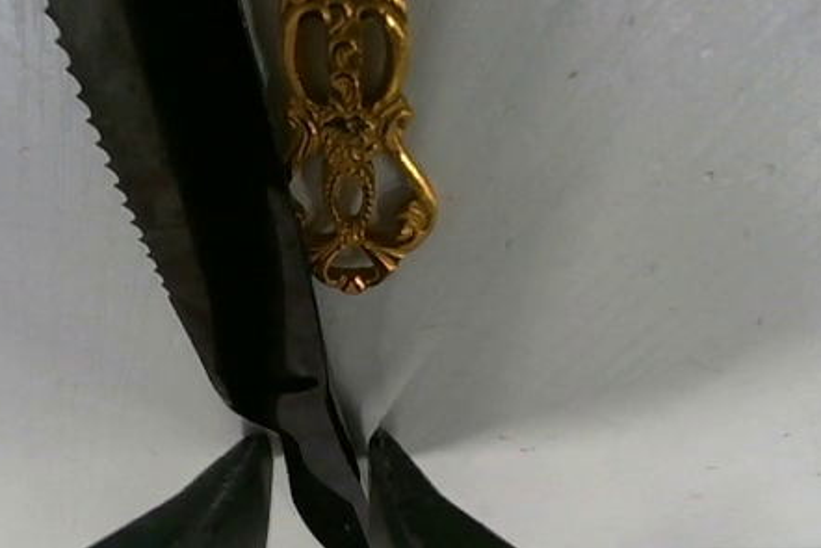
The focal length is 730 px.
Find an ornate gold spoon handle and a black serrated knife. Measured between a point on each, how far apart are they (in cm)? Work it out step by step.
Ornate gold spoon handle: pixel (348, 95), depth ≈ 7.1 cm
Black serrated knife: pixel (208, 188), depth ≈ 8.2 cm
Difference in the image plane ≈ 1.7 cm
Depth difference = 8.2 - 7.1 = 1.1 cm
Distance = sqrt(difference in the image plane^2 + depth difference^2) = sqrt(1.7^2 + 1.1^2) = 2.0 cm
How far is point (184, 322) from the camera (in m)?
0.103
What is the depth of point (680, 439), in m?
0.145
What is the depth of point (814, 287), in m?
0.101
